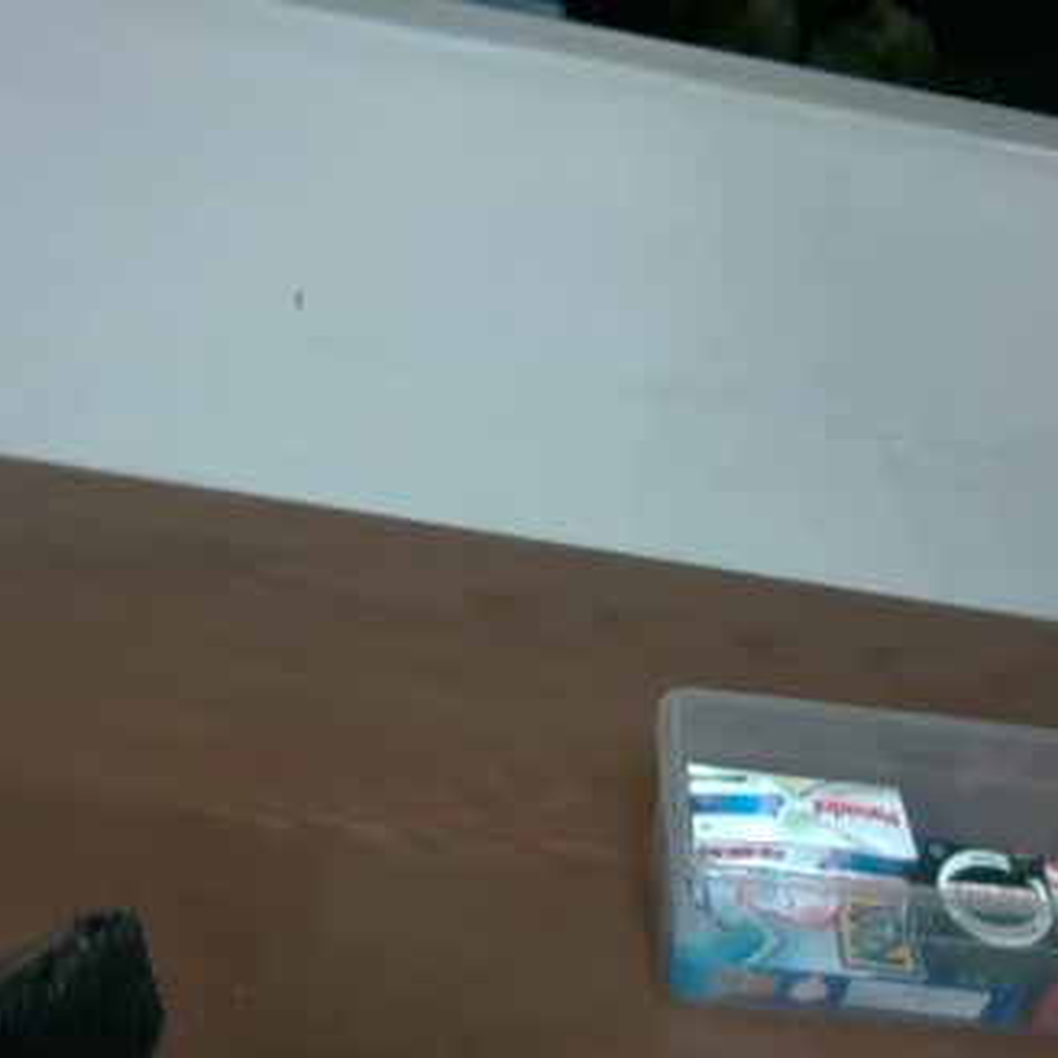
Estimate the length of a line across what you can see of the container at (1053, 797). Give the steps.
Real span ≈ 15.3 cm
Edge pixels: (914, 1017), (947, 721)
Span in pixels = sqrt((947 - 914)^2 + (1017 - 721)^2) = 298 px
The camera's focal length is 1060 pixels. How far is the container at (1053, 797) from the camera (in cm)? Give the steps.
Distance = focal length * real span / span in pixels = 1060 * 15.3 / 298 = 54.4 cm
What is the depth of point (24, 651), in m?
0.635
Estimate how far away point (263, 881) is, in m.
0.522
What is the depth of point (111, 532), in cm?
76.1
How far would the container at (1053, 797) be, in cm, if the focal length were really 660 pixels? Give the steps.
Distance = focal length * real span / span in pixels = 660 * 15.3 / 298 = 33.9 cm
